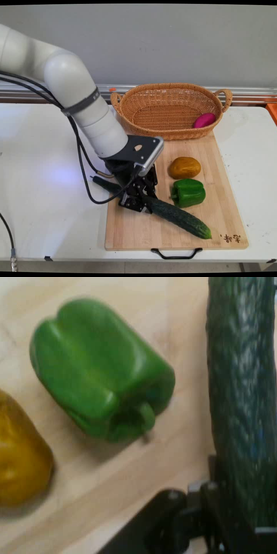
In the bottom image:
The overall length of the green pepper at [99, 372] works out to eighty-nine millimetres.
The 3D distance between the yellow-brown potato at [18, 456] and the wooden cutting board at [178, 456] comes to ninety-nine millimetres.
The physical width of the green pepper at [99, 372] comes out to fifty-seven millimetres.
